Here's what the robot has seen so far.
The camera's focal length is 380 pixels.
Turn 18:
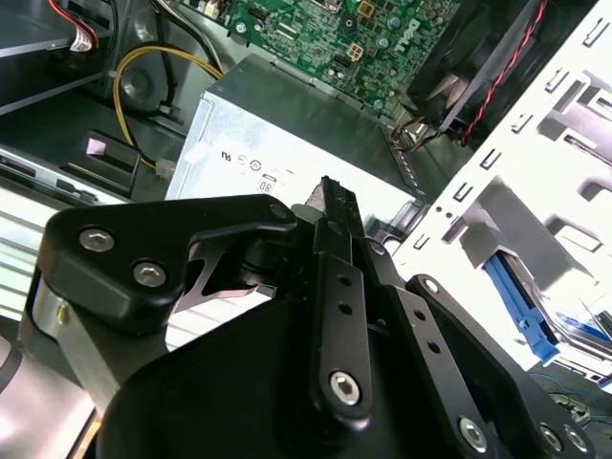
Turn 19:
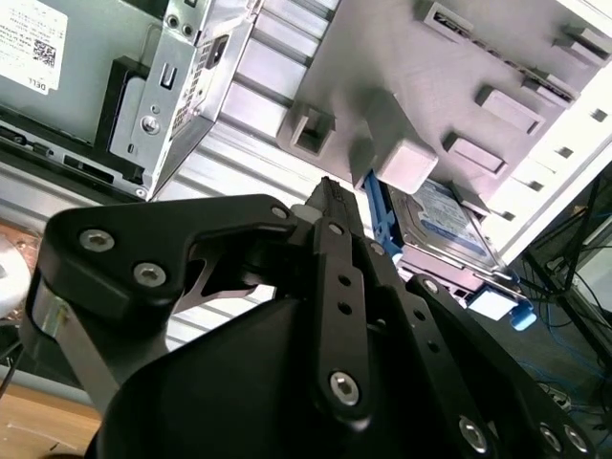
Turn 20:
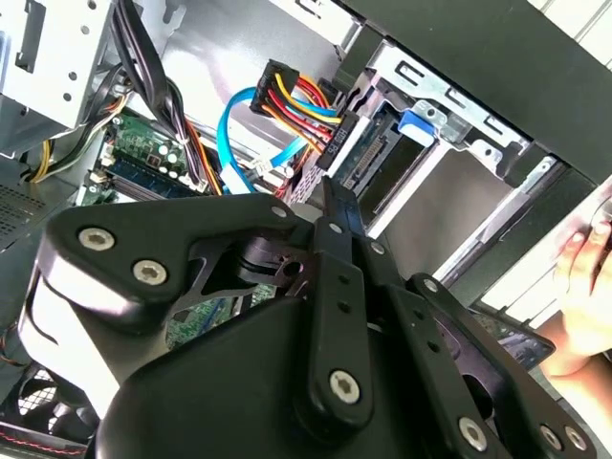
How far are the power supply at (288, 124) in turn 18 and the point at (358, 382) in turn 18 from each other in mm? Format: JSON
{"result_mm": 174}
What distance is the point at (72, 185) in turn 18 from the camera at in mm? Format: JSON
{"result_mm": 216}
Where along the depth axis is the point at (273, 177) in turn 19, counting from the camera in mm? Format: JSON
{"result_mm": 383}
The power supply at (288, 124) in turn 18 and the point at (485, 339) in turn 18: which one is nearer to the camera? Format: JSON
{"result": "point at (485, 339) in turn 18"}
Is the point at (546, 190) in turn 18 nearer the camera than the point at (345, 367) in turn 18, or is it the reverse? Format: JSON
{"result": "point at (345, 367) in turn 18"}
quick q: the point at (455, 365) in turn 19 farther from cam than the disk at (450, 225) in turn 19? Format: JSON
{"result": false}
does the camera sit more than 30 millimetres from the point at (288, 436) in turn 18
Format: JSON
{"result": true}
